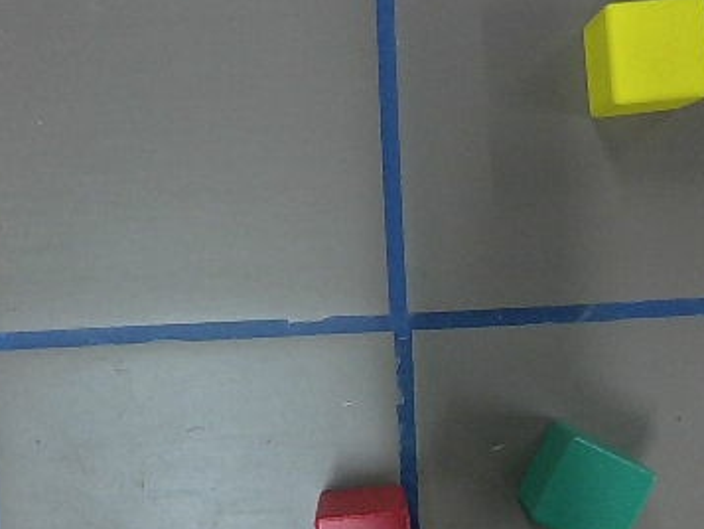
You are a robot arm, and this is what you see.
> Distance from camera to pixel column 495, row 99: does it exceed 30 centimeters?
yes
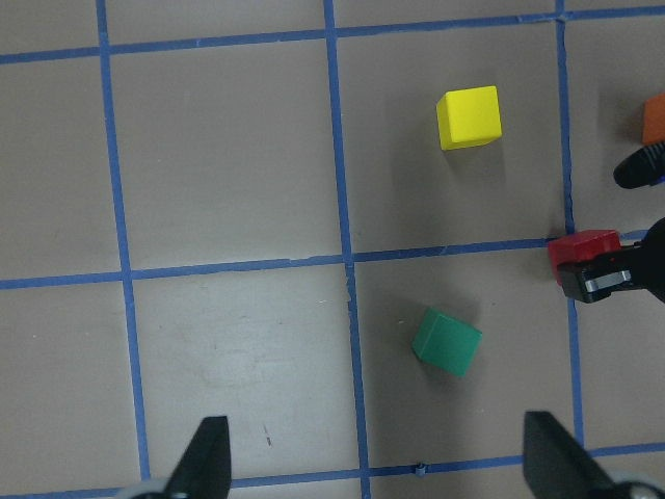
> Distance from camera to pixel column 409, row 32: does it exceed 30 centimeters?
yes
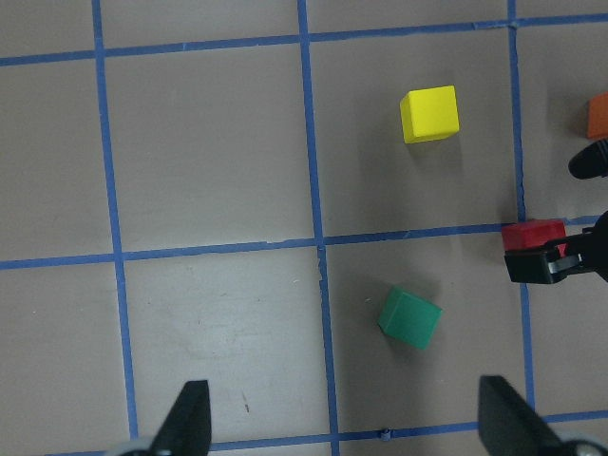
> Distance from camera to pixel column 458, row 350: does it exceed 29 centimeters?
yes
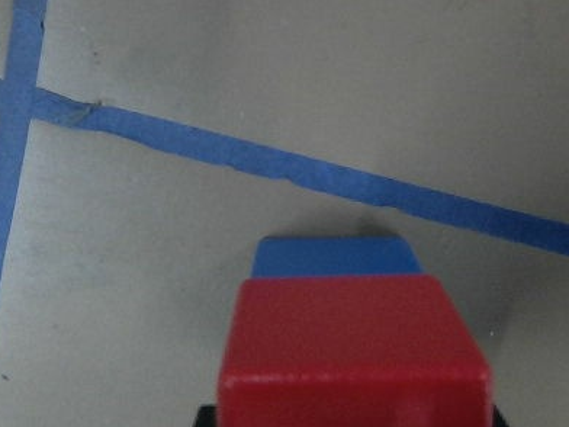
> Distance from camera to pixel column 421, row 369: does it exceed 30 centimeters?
no
